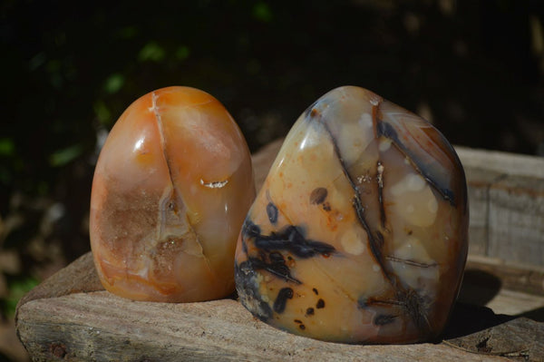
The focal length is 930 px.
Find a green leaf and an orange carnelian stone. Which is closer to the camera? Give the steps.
Green leaf: pixel (65, 155), depth ≈ 64.6 cm
Orange carnelian stone: pixel (170, 198), depth ≈ 42.2 cm
Compare the depths: 42.2 < 64.6
Answer: orange carnelian stone
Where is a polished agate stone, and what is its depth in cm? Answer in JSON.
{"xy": [356, 226], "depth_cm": 39.5}
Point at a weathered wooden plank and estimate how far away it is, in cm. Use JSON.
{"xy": [479, 207], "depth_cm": 59.1}
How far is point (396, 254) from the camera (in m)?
0.395
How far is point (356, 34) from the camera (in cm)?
84.1
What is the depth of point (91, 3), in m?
0.671
